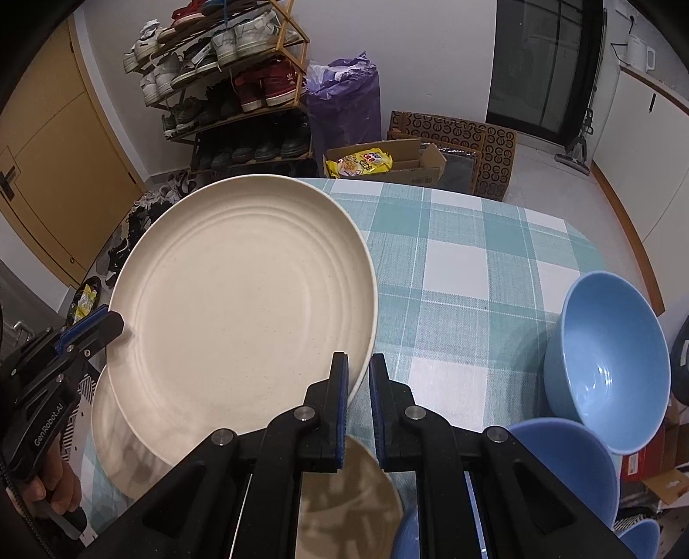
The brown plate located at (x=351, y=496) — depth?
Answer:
161 millimetres
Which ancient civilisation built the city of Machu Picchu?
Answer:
Machu Picchu was built by the Inca civilisation.
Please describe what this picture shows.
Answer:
The picture shows a hand-held gripper and a second gripper at a table with a checked cloth, where cream plates and blue bowls are seen, with a shoe rack, a purple bag and a cardboard box in the background.
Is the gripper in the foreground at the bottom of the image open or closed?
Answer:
Slightly open
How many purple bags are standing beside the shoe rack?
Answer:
There is one purple bag beside the shoe rack.
